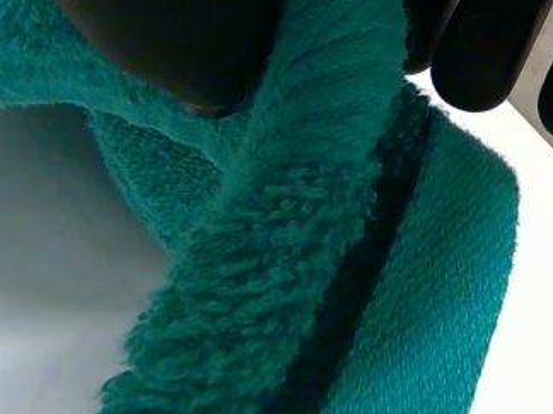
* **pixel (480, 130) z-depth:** 579 mm.
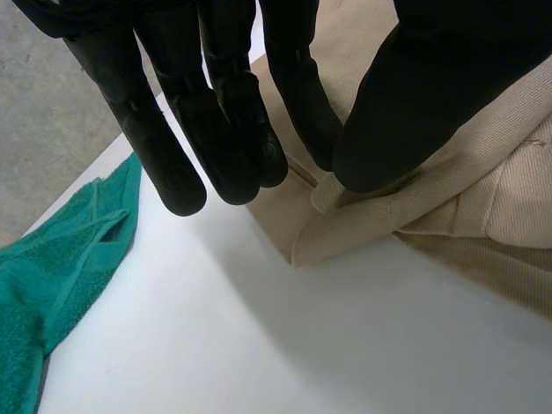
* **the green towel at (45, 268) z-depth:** 249 mm.
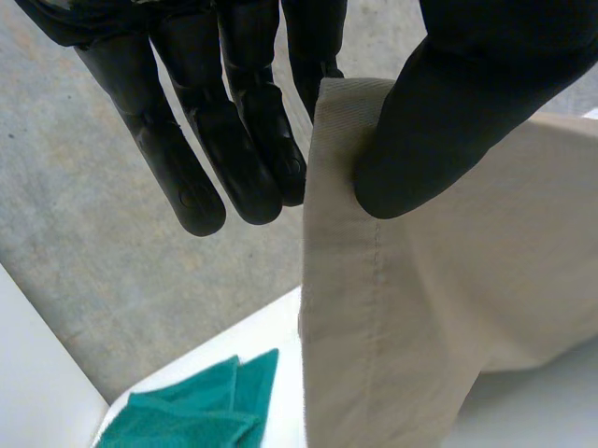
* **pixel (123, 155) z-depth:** 624 mm.
